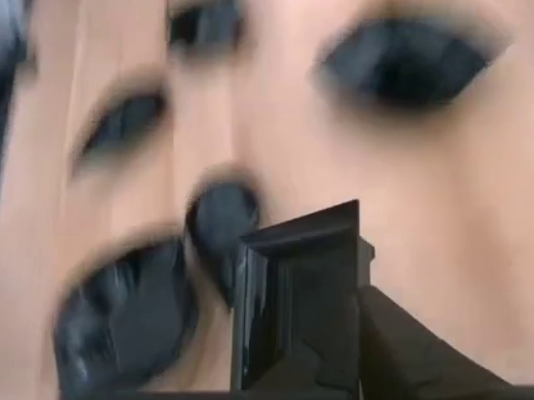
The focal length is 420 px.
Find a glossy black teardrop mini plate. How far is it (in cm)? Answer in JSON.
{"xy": [402, 64], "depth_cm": 25.2}
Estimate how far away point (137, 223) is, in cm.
27.6
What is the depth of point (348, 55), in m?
0.259
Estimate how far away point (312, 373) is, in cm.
6.2
